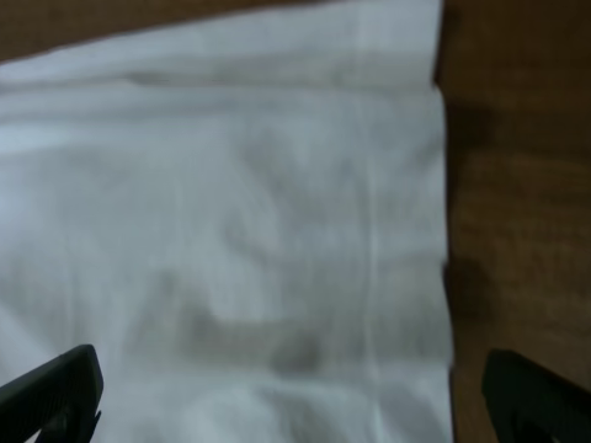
[INFO] depth order point (230, 203) vs point (15, 391) - farther: point (230, 203)
[INFO] depth order point (237, 263) vs point (85, 303) - farther: point (85, 303)
[INFO] depth order point (291, 67) vs point (97, 254) - farther: point (97, 254)
[INFO] point (152, 107) distance from viewpoint (centimeters): 17
[INFO] point (152, 107) → point (291, 67) length (centimeters): 6
